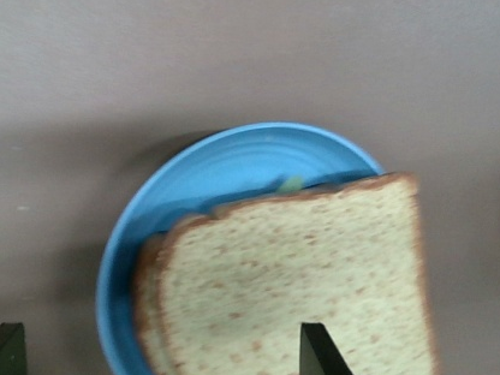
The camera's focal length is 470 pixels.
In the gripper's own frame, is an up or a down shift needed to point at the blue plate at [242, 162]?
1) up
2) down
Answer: 1) up
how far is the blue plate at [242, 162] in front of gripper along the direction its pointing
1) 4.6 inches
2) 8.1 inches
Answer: 1) 4.6 inches
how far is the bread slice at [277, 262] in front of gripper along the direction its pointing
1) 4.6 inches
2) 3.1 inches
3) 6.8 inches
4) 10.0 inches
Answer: 2) 3.1 inches
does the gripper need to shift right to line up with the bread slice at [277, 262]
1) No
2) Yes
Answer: 2) Yes
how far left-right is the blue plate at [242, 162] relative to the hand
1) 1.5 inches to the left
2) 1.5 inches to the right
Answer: 2) 1.5 inches to the right
